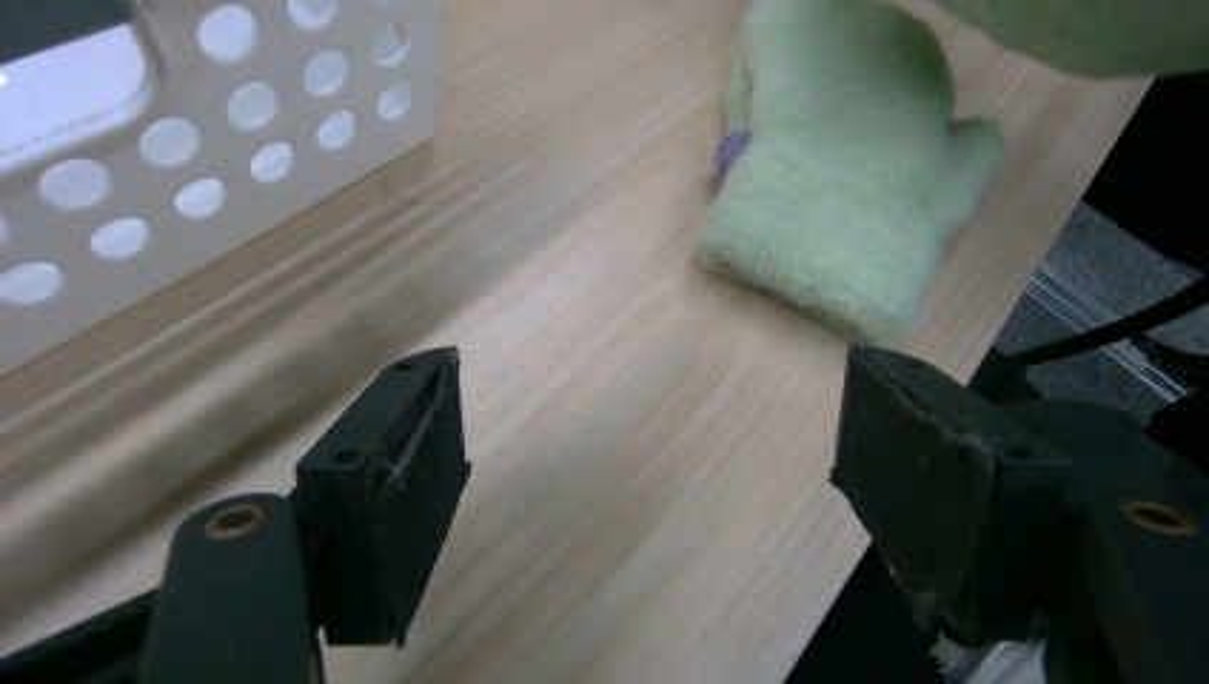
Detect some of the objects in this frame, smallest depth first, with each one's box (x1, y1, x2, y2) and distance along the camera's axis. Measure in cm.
- white plastic basket: [0, 0, 439, 373]; 10.0 cm
- green felt mitten: [699, 0, 1004, 345]; 16.5 cm

